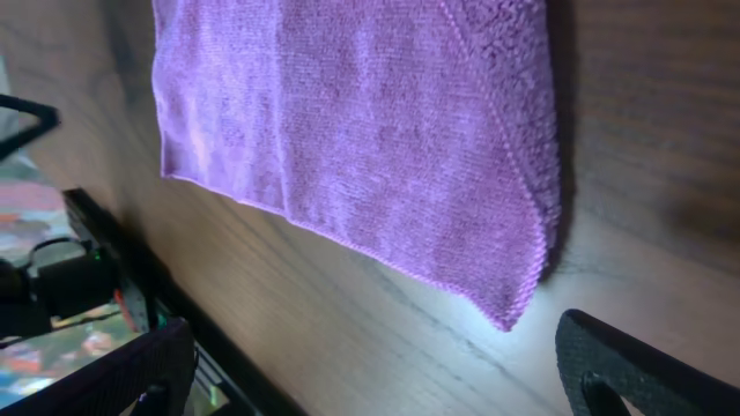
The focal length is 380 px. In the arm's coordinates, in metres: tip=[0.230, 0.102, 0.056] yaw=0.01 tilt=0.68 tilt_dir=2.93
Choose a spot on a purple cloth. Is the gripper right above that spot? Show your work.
Purple cloth: pixel (355, 111)
Where the gripper would land: (473, 259)
Error right in the image ≈ -0.060 m
Error up in the image ≈ 0.054 m
Image right, in the arm's axes = (cos(yaw), sin(yaw)) = (cos(0.01), sin(0.01)) = (1.000, 0.010)
Image up, in the arm's axes = (-sin(yaw), cos(yaw)) = (-0.010, 1.000)
Move = error right * image right + error up * image up = -0.060 * (1.000, 0.010) + 0.054 * (-0.010, 1.000) = (-0.061, 0.053) m
New position = tip + move = (0.230, 0.102) + (-0.061, 0.053) = (0.169, 0.155) m
Distance to move = sqrt((-0.061)^2 + 0.053^2) = 0.081 m
Lined up (within 0.02 m)? 0.081 >= 0.02, so no
